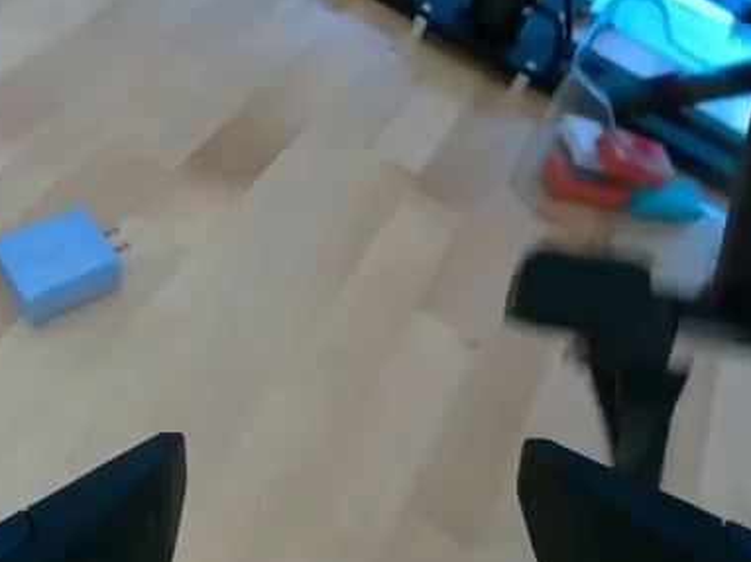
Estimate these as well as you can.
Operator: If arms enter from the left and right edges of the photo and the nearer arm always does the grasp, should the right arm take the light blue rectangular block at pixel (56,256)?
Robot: no
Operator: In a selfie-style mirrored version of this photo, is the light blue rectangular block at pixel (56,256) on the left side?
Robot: no
